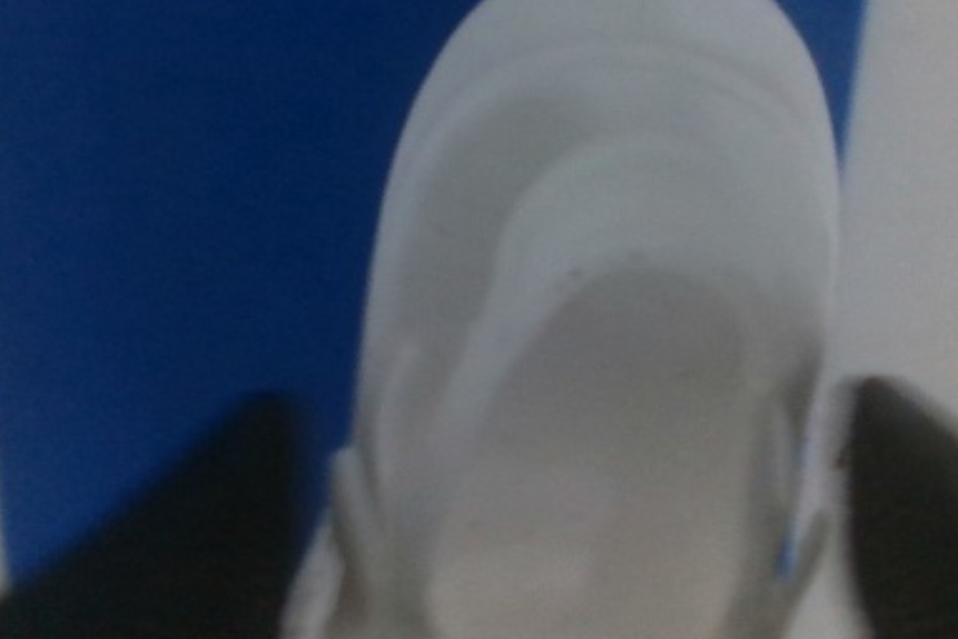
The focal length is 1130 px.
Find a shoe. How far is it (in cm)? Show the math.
Pixel: (605, 214)
Opposite edges: (370, 288), (828, 308)
Size in the image = √((828 - 370)² + (308 - 288)²) = 458 px
Physical size ≈ 4.9 cm
Depth = focal length × physical size / size in the image = 1130 × 4.9 / 458 = 12.1 cm
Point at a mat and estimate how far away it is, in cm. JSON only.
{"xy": [181, 63], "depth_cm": 11.3}
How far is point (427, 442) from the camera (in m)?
0.12
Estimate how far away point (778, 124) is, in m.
0.12
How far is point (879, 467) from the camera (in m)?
0.11
